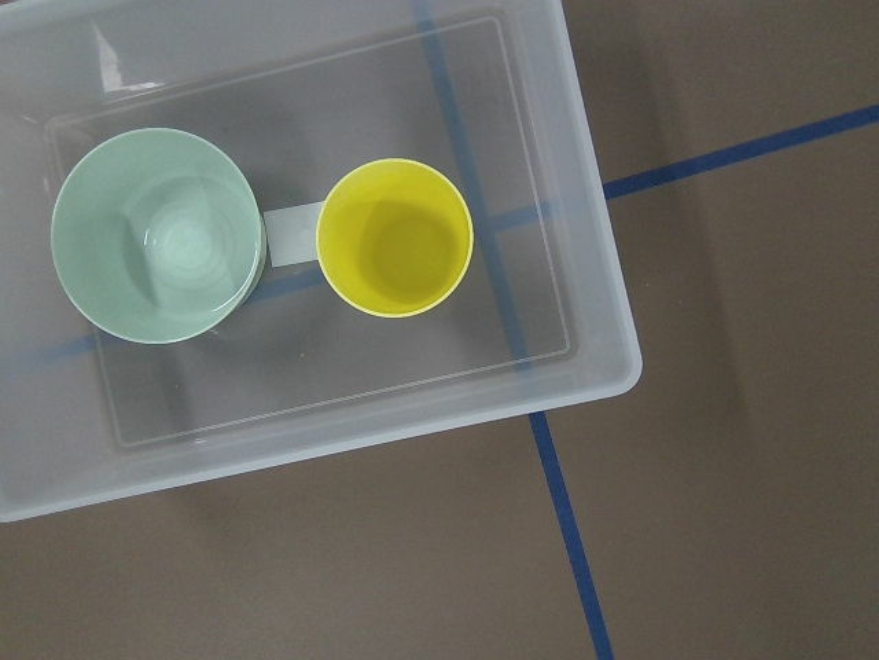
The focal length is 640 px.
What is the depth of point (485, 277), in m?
0.390
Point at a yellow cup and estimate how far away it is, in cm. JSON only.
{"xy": [394, 226], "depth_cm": 38.6}
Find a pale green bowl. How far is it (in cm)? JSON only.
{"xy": [157, 220], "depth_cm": 39.8}
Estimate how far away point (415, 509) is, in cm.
39.2
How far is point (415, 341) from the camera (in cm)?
39.1
